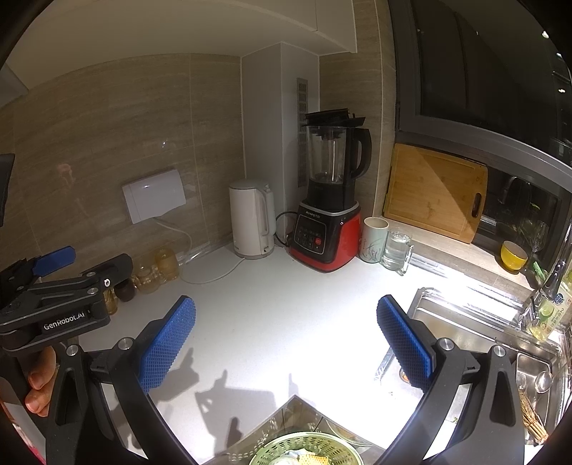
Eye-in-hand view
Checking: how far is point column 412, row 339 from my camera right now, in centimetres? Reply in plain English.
The estimated depth of point column 412, row 339 from the camera is 7.3 cm.
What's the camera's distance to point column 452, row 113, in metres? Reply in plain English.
From the viewpoint of this photo, point column 452, row 113 is 0.518 m away.
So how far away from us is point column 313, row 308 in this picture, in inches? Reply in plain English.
From the lens, point column 313, row 308 is about 21.8 in away.
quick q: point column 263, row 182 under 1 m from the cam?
yes
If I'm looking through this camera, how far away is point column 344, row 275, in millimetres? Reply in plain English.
From the viewpoint of this photo, point column 344, row 275 is 666 mm away.
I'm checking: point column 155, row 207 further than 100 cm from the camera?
no
